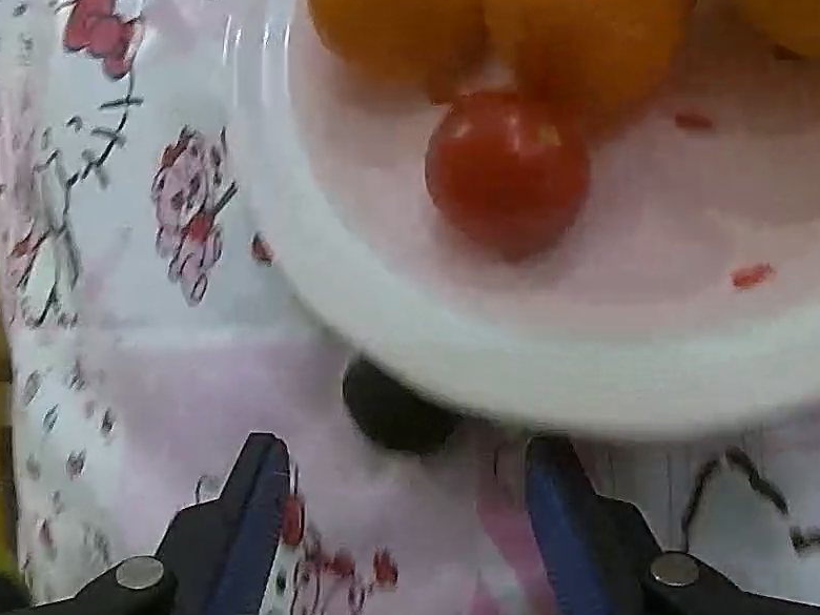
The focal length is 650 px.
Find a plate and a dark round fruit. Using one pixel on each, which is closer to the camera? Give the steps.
Plate: at (643, 364), depth ≈ 9.6 cm
Dark round fruit: at (395, 412), depth ≈ 13.1 cm
Comparison: 9.6 < 13.1
Closer to the camera: plate
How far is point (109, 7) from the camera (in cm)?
21.5
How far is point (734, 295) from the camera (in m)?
0.10
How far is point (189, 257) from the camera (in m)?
0.18
